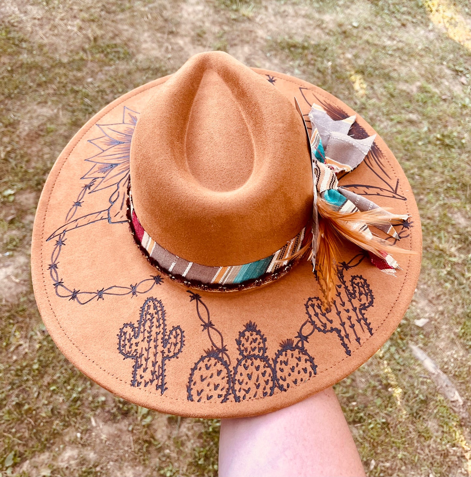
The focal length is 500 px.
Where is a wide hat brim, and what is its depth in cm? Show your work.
Location: (203, 323)
Edge pixels: (31, 257), (400, 318)
Span in pixels = sqrt((400 - 31)^2 + (318 - 257)^2) = 374 px
Physical span ≈ 36.3 cm
Distance from the camera = focal length * physical span / span in pixels = 500 * 36.3 / 374 = 48.5 cm
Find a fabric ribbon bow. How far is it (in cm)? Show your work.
Location: (344, 201)
Edge pixels: (319, 106), (329, 300)
Span in pixels = sqrt((329 - 319)^2 + (300 - 106)^2) = 194 px
Physical span ≈ 18.2 cm
Distance from the camera = focal length * physical span / span in pixels = 500 * 18.2 / 194 = 46.9 cm
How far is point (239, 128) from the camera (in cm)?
45.3
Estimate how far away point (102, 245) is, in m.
0.508
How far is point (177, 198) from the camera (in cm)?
41.7
